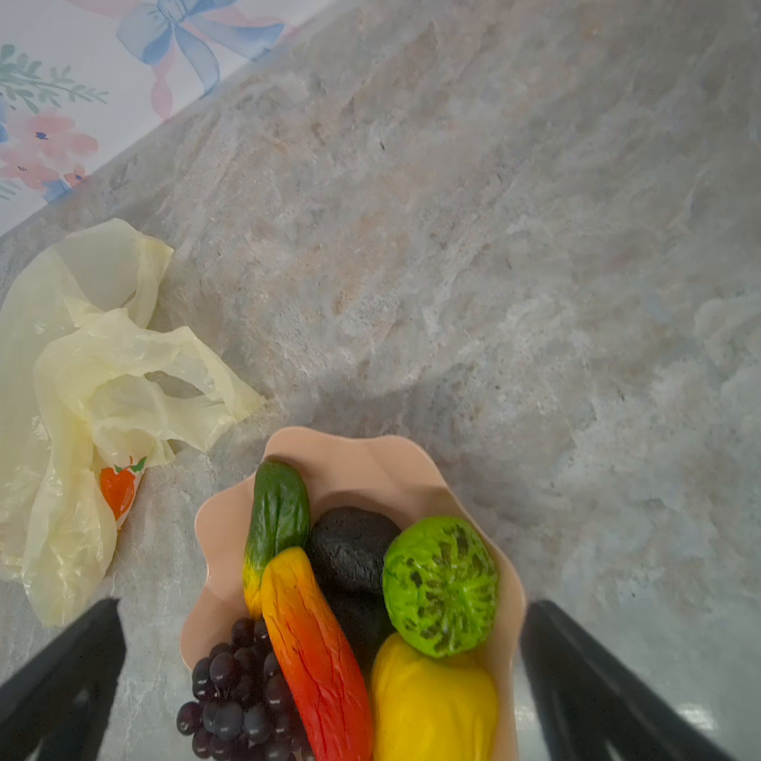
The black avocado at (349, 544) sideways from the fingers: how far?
Right by 1.2 cm.
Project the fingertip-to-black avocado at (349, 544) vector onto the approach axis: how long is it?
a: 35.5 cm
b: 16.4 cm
b
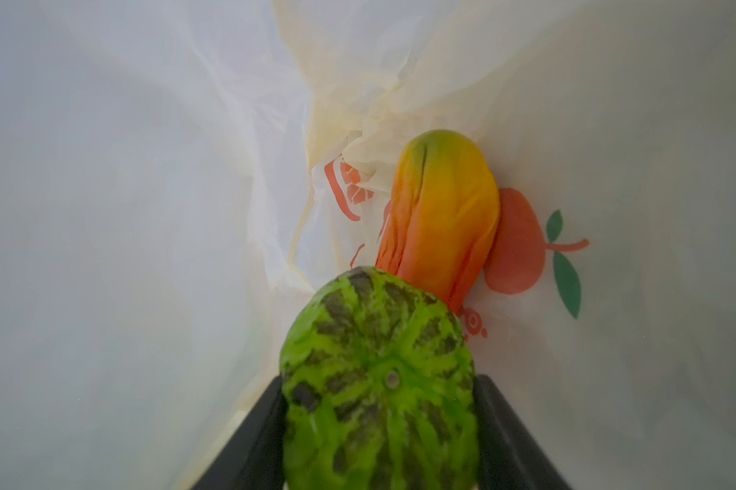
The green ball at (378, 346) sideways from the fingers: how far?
Left by 0.2 cm.
